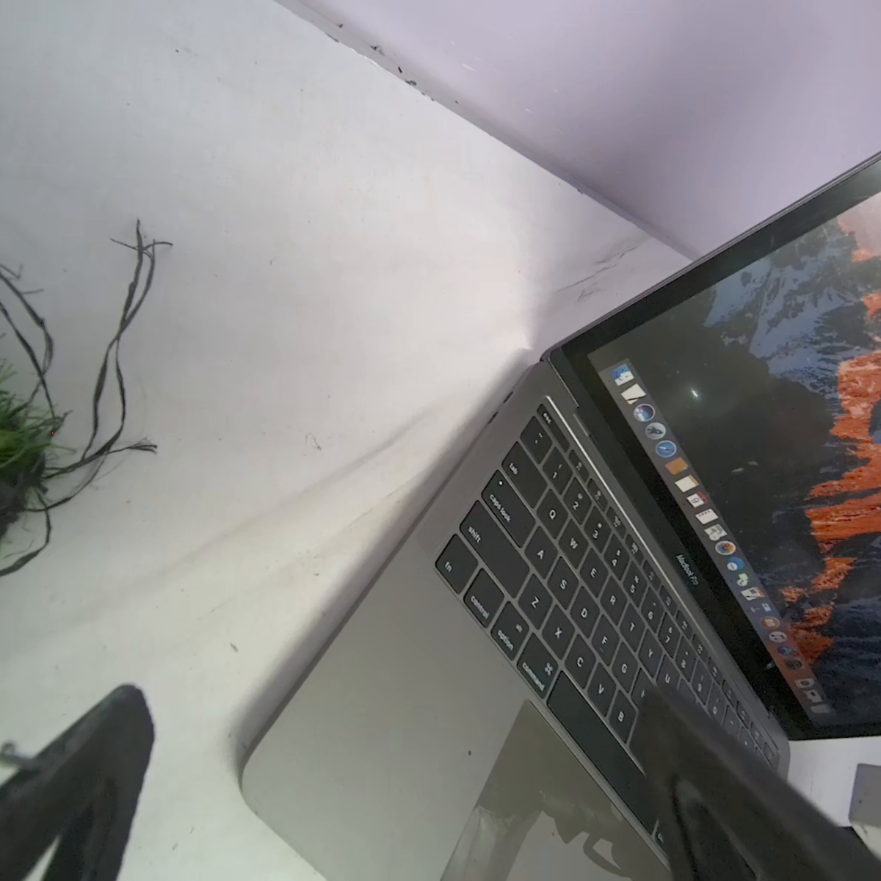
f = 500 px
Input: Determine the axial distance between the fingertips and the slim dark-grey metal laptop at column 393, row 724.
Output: roughly 5.4 centimetres
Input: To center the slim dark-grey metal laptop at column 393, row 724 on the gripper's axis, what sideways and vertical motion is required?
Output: 0.3 centimetres left / 8.2 centimetres down
